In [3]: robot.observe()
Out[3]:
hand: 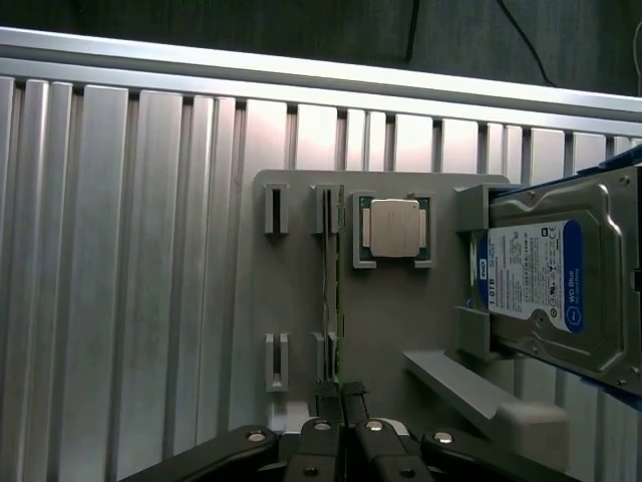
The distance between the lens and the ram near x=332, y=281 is 0.302 m.
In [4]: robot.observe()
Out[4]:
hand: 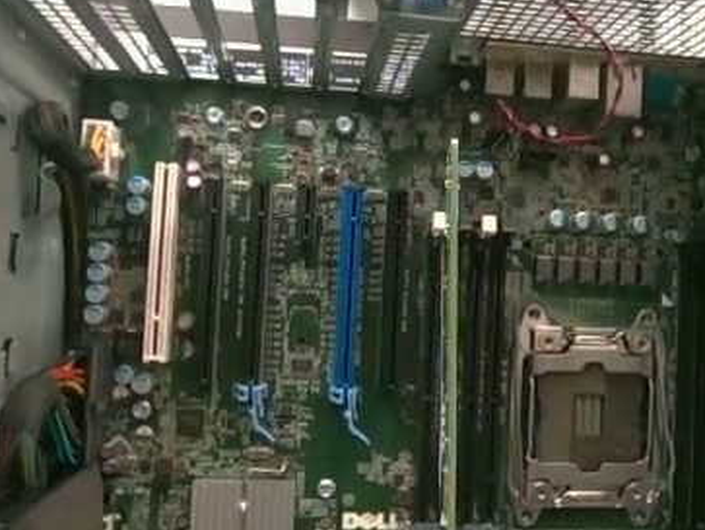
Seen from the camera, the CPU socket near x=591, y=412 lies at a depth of 0.352 m.
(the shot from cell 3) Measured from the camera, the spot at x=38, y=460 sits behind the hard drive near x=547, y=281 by 0.056 m.
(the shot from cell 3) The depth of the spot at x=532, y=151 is 0.334 m.
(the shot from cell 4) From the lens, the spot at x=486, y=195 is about 0.356 m away.
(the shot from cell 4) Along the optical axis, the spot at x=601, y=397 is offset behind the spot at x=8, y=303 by 0.070 m.
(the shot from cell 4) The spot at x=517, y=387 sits 0.349 m from the camera.
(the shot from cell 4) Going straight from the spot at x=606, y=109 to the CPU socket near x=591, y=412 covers 0.140 m.
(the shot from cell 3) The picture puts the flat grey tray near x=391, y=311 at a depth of 0.308 m.
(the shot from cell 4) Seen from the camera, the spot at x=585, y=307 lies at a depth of 0.357 m.
